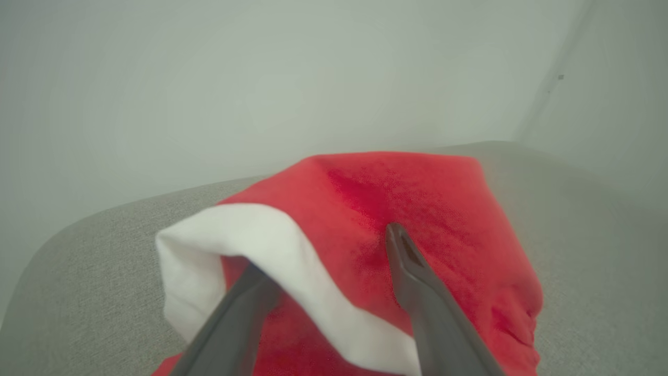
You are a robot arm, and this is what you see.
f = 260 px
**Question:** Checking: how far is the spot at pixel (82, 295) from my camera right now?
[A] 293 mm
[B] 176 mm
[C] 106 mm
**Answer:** [B] 176 mm

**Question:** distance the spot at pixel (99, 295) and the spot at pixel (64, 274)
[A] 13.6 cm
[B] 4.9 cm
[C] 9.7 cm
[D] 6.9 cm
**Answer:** [B] 4.9 cm

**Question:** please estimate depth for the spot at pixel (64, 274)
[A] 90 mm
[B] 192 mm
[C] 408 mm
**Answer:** [B] 192 mm

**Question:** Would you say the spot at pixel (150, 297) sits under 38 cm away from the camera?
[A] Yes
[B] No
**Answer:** [A] Yes

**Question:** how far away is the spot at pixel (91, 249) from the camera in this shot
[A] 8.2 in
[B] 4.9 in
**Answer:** [A] 8.2 in

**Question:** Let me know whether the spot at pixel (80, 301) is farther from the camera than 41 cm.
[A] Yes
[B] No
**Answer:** [B] No

